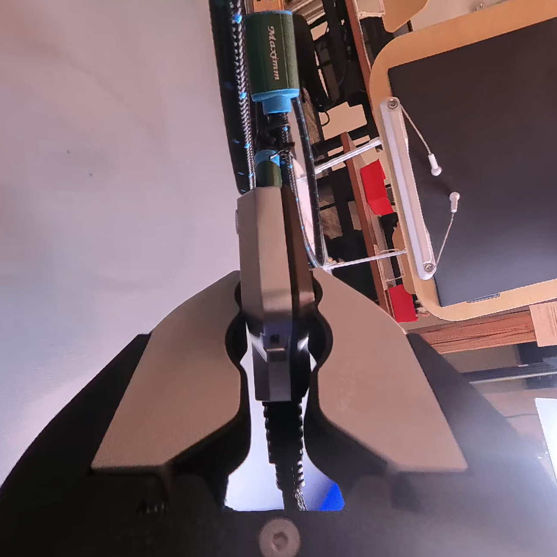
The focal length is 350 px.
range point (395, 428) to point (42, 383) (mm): 142
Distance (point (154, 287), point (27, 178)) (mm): 83
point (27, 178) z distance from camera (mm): 159
